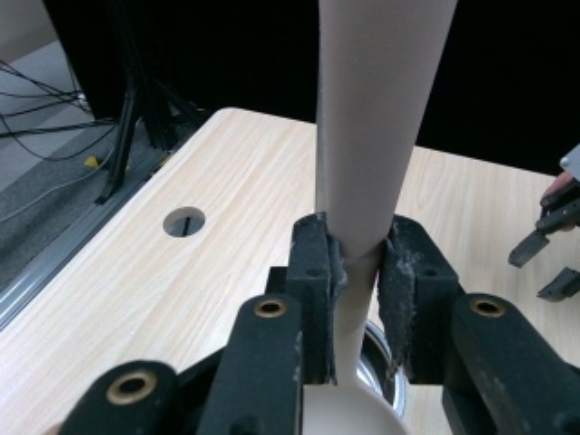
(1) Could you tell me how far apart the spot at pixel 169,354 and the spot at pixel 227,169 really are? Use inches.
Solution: ~10.3 inches.
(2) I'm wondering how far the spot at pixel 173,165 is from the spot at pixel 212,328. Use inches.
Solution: ~10.2 inches.
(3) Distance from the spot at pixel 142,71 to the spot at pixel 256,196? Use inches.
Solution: ~40.0 inches.
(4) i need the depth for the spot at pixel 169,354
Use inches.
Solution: ~14.2 inches.
